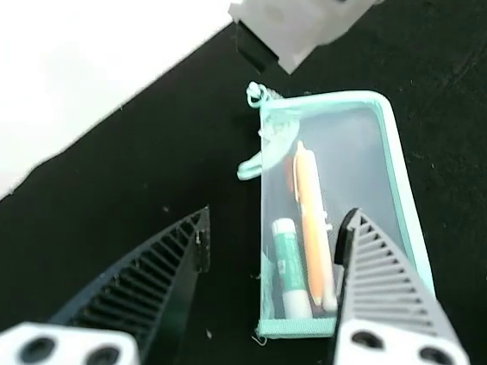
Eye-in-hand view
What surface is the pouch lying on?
It is lying on a dark, nearly black surface.
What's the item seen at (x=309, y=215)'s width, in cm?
2.0
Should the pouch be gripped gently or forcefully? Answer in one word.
Gently
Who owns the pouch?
I can't tell who owns it from the photo.
